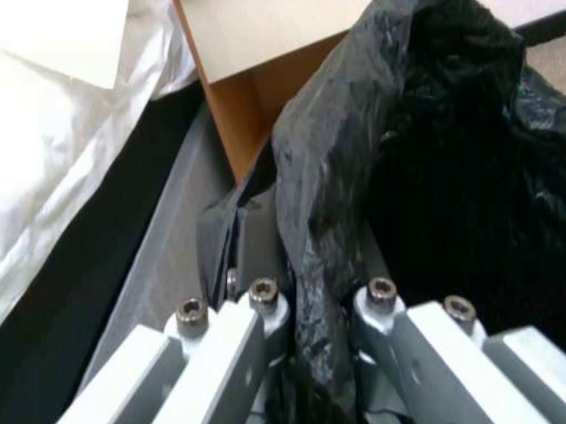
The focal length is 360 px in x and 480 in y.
Question: Depth check: which is nearer the camera, the spot at pixel (464, 56) or the spot at pixel (317, 105)?
Answer: the spot at pixel (317, 105)

Question: Check whether the distance from the camera to the spot at pixel (537, 23) exceeds 400 mm.
Answer: yes

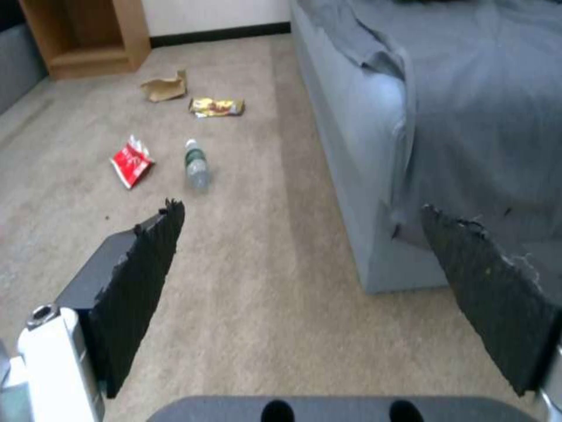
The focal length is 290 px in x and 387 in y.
Question: Depth check: which is nearer the camera, the spot at pixel (415, 134) or the spot at pixel (439, 42)?
Answer: the spot at pixel (415, 134)

Question: Check whether the distance from the camera to the spot at pixel (252, 80) exceeds 700 mm.
Answer: yes

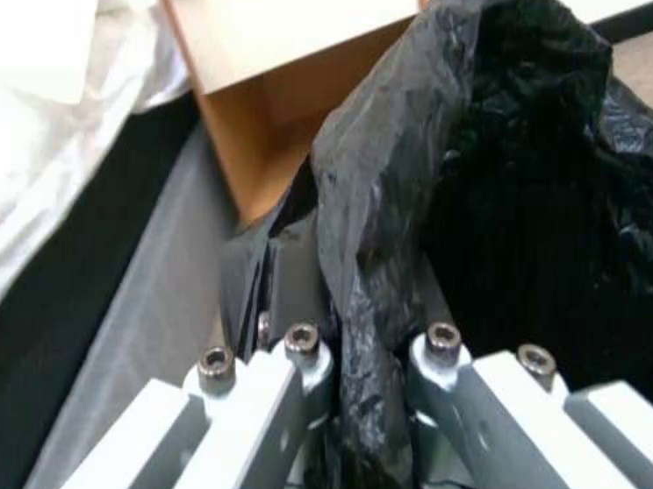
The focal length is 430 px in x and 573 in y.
Question: Depth check: which is nearer the camera, the spot at pixel (79, 337) or the spot at pixel (290, 88)?
Answer: the spot at pixel (79, 337)

Question: Check whether the distance from the camera to the spot at pixel (145, 121) exceeds 900 mm.
Answer: no

